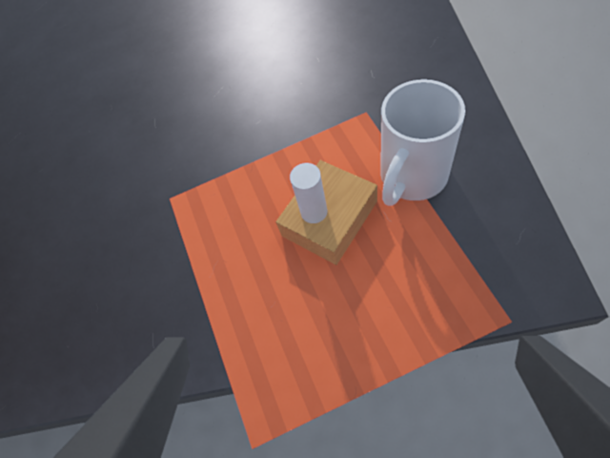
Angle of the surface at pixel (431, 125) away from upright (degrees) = 0
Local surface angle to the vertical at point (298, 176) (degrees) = 90
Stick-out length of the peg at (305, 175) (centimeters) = 6.3
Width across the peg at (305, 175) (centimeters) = 2.7
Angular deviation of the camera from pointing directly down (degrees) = 29
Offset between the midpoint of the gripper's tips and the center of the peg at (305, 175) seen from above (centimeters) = 19.3
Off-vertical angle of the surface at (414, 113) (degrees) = 0
